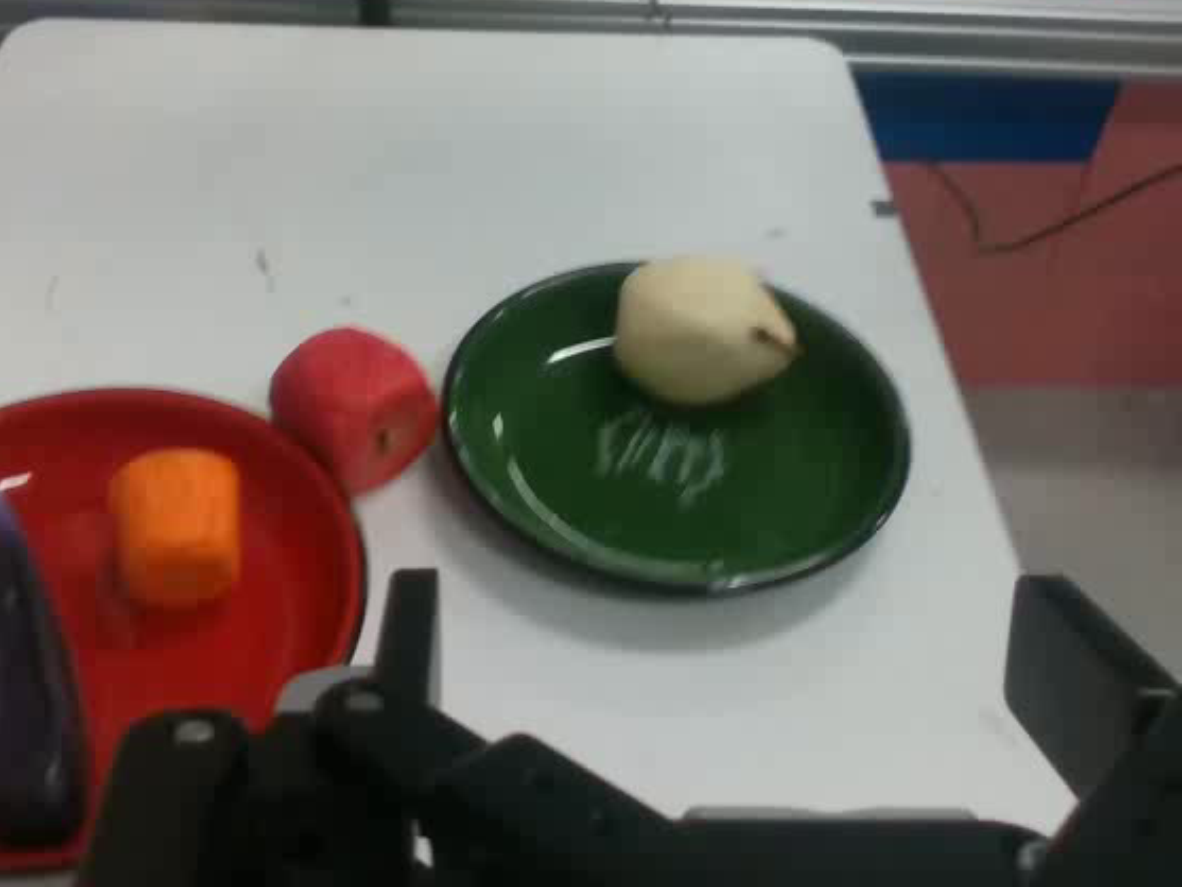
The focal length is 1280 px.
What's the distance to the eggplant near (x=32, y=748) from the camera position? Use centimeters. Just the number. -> 45.7
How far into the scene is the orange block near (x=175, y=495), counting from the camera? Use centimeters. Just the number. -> 53.0
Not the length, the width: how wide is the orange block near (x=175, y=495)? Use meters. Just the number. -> 0.049
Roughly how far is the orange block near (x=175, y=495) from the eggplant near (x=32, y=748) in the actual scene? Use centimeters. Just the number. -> 11.4
